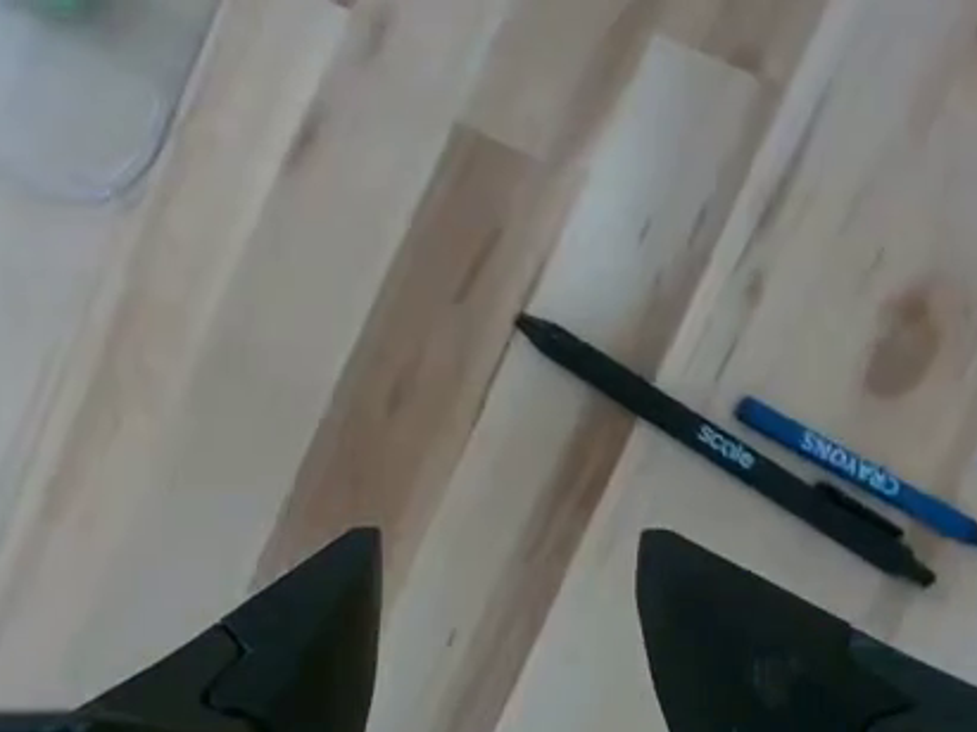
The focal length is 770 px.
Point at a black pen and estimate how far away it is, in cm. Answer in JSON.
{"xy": [719, 447], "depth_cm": 22.6}
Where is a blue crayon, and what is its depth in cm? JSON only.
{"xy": [866, 471], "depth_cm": 22.4}
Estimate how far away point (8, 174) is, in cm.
23.8
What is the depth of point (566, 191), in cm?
23.2
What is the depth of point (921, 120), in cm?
22.7
